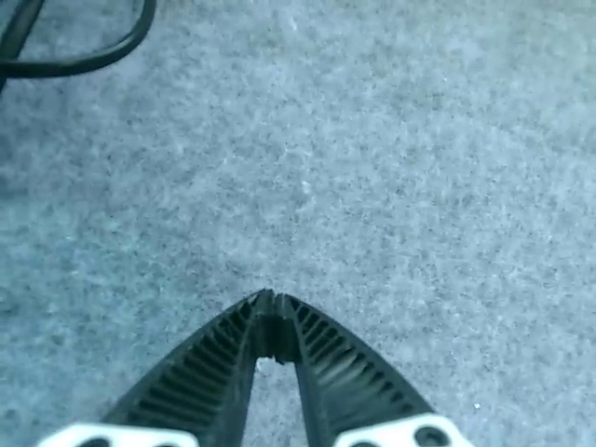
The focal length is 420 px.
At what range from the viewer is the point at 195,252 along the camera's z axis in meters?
0.139

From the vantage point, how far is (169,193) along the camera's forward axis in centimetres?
14.1

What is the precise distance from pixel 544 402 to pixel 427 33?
0.154 m

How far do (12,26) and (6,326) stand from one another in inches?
3.77

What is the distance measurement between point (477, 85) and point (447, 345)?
10.7 centimetres

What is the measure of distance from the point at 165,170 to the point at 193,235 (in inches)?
0.94

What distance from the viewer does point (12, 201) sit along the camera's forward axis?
130 mm

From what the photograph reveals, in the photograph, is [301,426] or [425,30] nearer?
[301,426]

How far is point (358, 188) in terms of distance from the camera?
0.157m

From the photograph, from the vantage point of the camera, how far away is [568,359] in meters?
0.167

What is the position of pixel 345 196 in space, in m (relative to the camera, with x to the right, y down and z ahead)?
(0.013, -0.010, 0.155)

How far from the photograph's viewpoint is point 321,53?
16.4cm

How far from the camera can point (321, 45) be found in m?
0.164

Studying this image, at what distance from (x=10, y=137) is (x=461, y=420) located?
17.9cm

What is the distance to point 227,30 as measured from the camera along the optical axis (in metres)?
0.156

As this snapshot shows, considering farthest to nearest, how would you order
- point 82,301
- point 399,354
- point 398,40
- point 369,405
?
1. point 398,40
2. point 399,354
3. point 82,301
4. point 369,405

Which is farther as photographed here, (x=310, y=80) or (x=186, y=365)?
(x=310, y=80)

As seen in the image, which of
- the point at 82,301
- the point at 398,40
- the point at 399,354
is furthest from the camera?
the point at 398,40

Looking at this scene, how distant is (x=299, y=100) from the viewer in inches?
6.20

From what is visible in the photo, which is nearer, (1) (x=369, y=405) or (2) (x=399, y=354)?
(1) (x=369, y=405)

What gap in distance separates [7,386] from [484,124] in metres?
0.191

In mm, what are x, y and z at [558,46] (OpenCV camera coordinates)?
(114, -81, 192)

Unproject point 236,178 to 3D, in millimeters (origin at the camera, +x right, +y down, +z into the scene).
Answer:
(-26, -16, 147)
